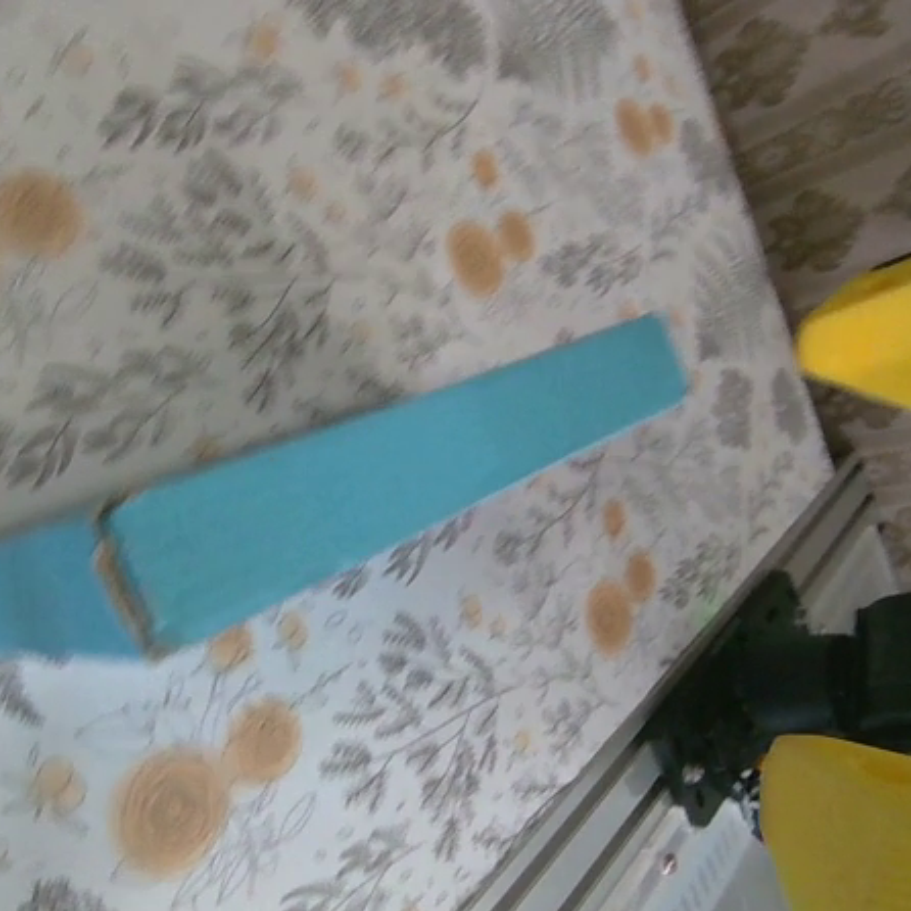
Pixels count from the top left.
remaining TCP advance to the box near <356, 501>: 73 mm.
